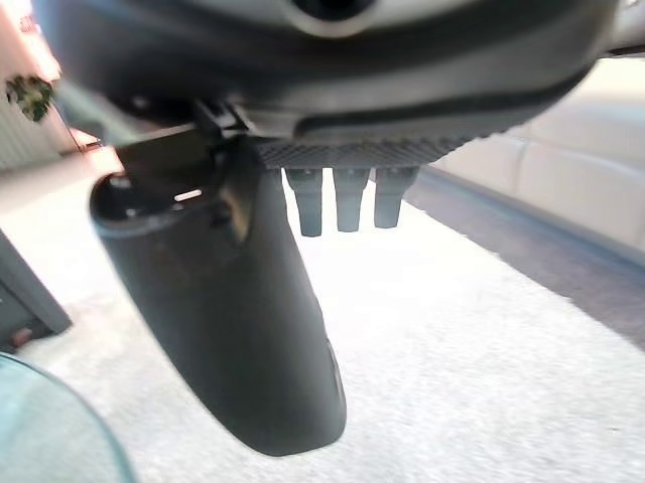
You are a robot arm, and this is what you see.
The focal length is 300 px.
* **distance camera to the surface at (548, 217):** 0.66 meters
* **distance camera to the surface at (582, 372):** 0.42 meters
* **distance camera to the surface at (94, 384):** 0.60 meters
